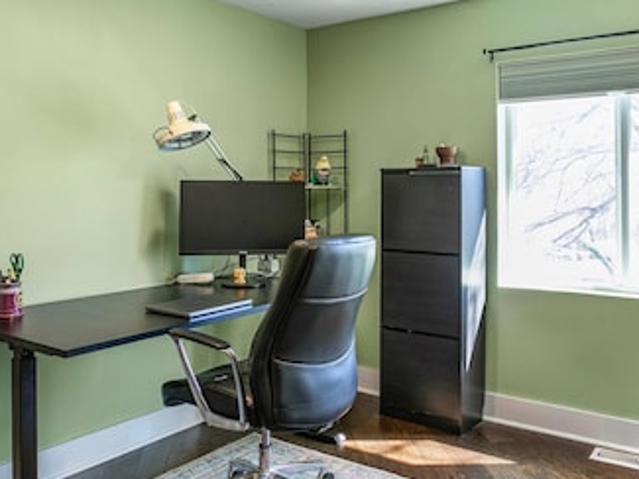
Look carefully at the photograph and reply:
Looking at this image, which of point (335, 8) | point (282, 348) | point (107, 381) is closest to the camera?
point (282, 348)

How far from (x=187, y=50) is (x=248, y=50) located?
1.56 feet

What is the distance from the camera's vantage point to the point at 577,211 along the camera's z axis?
3245 millimetres

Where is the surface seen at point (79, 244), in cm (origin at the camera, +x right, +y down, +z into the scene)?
(-108, 2, 291)

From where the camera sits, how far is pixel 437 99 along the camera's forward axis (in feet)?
11.9

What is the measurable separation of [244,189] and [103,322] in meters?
1.19

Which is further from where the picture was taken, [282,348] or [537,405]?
[537,405]

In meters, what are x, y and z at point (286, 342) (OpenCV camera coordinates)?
(-0.11, 0.35, 2.15)

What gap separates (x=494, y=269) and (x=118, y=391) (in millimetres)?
2054

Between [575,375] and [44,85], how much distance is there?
288cm

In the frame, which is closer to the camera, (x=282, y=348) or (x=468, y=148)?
(x=282, y=348)

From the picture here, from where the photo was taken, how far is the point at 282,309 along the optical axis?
211 centimetres

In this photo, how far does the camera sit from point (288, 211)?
11.2 feet

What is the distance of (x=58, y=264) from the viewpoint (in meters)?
2.83

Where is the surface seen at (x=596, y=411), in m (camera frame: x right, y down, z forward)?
(1.41, 0.87, 3.11)

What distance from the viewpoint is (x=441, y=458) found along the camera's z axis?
295cm

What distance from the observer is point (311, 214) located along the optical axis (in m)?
4.12

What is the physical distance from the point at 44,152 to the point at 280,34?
1777 mm

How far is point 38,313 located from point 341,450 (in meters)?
1.51

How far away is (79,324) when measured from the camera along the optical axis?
232cm

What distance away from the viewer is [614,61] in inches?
119

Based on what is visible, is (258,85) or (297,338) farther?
(258,85)

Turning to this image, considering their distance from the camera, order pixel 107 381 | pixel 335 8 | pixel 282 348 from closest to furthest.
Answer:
1. pixel 282 348
2. pixel 107 381
3. pixel 335 8
